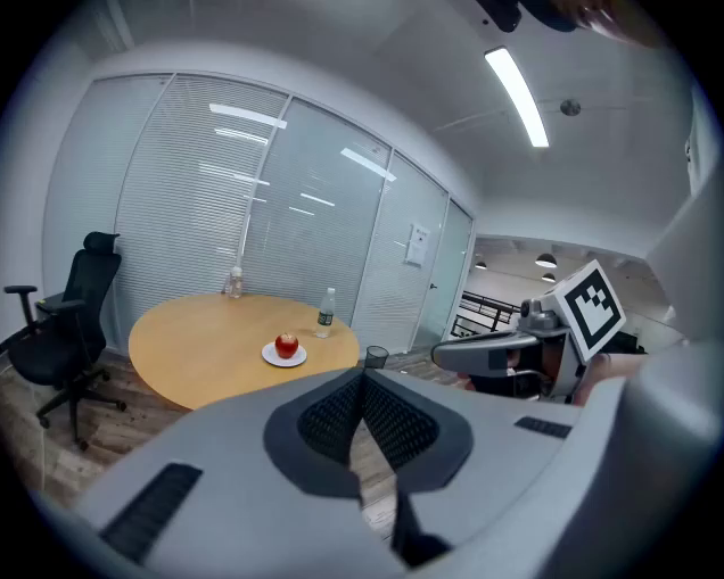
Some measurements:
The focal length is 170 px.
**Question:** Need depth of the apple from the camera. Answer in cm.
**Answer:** Roughly 51cm

